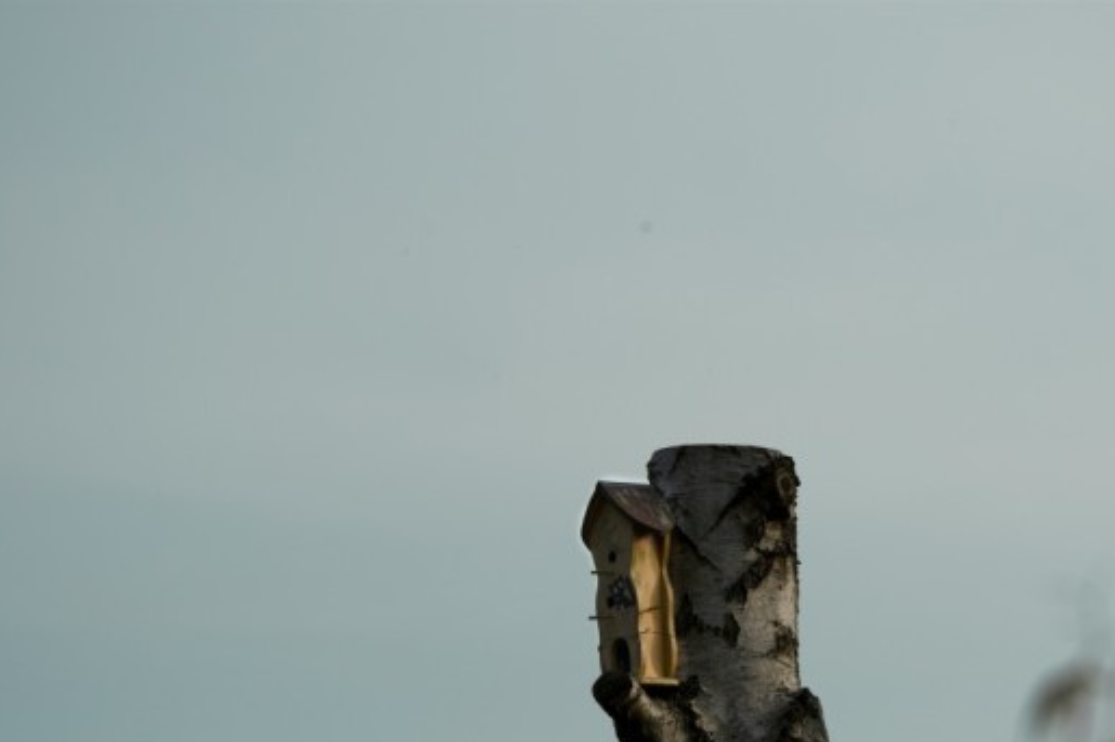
Could you estimate how far the birch tree trunk is from the camera (feet)?
About 15.1 ft.
Can you tell how far the wooden birdhouse is from the camera (feet)?
The wooden birdhouse sits about 15.6 ft away.
Range to point x=726, y=580 (feet)?
That's 15.3 ft.
